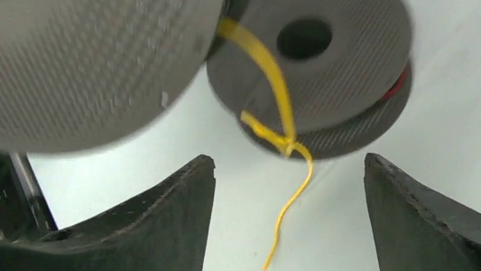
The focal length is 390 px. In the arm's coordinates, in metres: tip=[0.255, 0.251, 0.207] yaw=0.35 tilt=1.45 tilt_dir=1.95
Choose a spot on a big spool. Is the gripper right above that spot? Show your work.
Big spool: at (328, 17)
Where the gripper would land: (353, 264)
Error right in the picture: about 0.003 m
Error up in the picture: about 0.200 m
Picture right, in the arm's axes = (cos(yaw), sin(yaw)) = (cos(0.35), sin(0.35)) = (0.939, 0.343)
Picture up, in the arm's axes = (-sin(yaw), cos(yaw)) = (-0.343, 0.939)
Move = error right * picture right + error up * picture up = 0.003 * (0.939, 0.343) + 0.200 * (-0.343, 0.939) = (-0.066, 0.189) m
Target = tip + move = (0.255, 0.251) + (-0.066, 0.189) = (0.189, 0.440) m
Distance to move = sqrt((-0.066)^2 + 0.189^2) = 0.200 m
Lined up (within 0.02 m)? 0.200 >= 0.02, so no
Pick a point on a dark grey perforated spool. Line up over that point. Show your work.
Dark grey perforated spool: at (330, 143)
Where the gripper would land: (353, 264)
Error right in the picture: about -0.011 m
Error up in the picture: about 0.106 m
Picture right, in the arm's axes = (cos(yaw), sin(yaw)) = (cos(0.35), sin(0.35)) = (0.939, 0.343)
Picture up, in the arm's axes = (-sin(yaw), cos(yaw)) = (-0.343, 0.939)
Move = error right * picture right + error up * picture up = -0.011 * (0.939, 0.343) + 0.106 * (-0.343, 0.939) = (-0.047, 0.096) m
Target = tip + move = (0.255, 0.251) + (-0.047, 0.096) = (0.208, 0.347) m
Distance to move = sqrt((-0.047)^2 + 0.096^2) = 0.107 m
Already lined up (within 0.02 m)? 0.107 >= 0.02, so no
